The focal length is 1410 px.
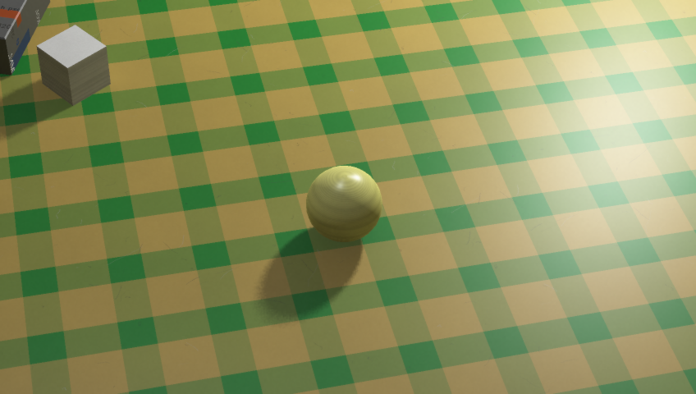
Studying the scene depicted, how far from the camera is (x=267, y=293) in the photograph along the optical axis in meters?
0.717

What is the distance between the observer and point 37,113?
0.810m

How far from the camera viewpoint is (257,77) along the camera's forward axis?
2.751 ft

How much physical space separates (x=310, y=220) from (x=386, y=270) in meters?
0.047

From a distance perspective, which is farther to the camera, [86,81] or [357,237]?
[86,81]

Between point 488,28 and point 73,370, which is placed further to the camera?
point 488,28

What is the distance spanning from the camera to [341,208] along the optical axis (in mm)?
716

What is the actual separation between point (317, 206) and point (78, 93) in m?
0.179

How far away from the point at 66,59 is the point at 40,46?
0.020 metres

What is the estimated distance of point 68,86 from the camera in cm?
80.7

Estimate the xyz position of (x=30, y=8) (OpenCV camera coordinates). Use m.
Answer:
(-0.191, -0.113, 0.850)

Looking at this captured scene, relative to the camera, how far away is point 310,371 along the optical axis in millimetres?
682

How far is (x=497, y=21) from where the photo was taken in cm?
88.4

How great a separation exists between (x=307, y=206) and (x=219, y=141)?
0.302 ft

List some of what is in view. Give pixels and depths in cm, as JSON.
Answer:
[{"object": "block", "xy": [74, 65], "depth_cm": 79.8}]

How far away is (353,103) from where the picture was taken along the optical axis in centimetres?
82.5

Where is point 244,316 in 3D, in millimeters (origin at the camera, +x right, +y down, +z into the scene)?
(-52, 60, 705)

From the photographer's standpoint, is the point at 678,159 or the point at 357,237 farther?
the point at 678,159
